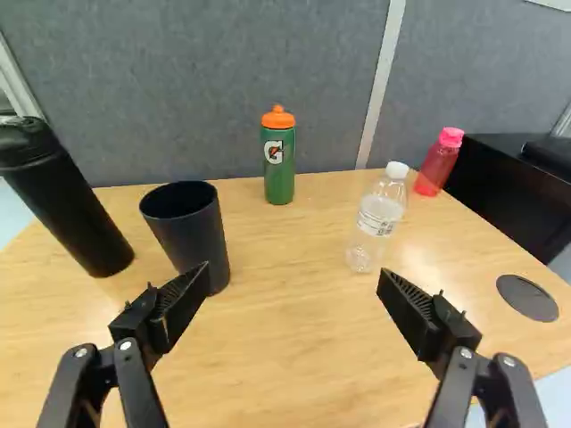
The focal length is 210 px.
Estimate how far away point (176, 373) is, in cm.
26.1
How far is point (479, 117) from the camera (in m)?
0.716
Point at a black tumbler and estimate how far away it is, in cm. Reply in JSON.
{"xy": [177, 207], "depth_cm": 30.5}
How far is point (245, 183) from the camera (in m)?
0.628
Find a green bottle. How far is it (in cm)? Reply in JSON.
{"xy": [278, 124], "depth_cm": 42.5}
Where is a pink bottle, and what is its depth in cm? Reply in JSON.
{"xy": [439, 162], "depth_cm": 53.3}
